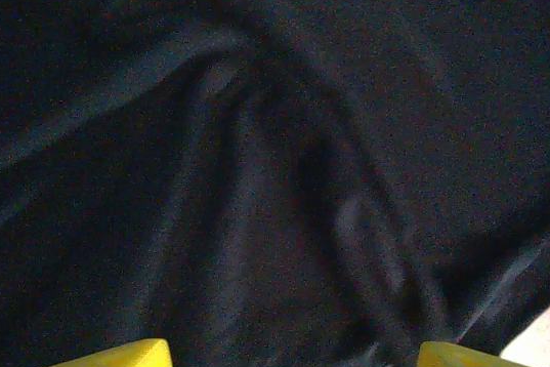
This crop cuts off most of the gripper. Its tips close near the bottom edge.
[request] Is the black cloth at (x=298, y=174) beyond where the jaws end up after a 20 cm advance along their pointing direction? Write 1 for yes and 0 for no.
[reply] 0
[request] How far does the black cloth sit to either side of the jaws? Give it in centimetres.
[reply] right by 0.2 cm
